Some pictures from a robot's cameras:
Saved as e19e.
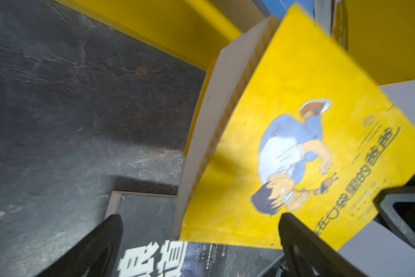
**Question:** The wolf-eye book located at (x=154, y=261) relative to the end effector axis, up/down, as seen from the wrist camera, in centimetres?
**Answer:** down: 12 cm

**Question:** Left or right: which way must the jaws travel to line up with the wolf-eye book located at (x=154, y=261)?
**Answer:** left

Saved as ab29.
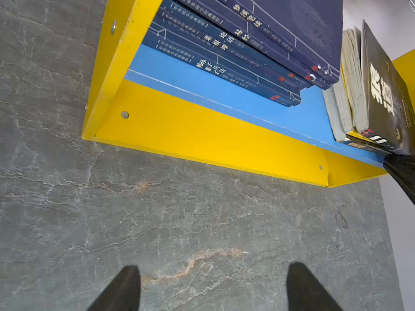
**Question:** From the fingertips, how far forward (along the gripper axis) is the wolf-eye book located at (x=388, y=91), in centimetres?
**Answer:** 28 cm

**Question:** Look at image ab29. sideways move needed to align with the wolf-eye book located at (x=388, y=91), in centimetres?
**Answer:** right: 27 cm

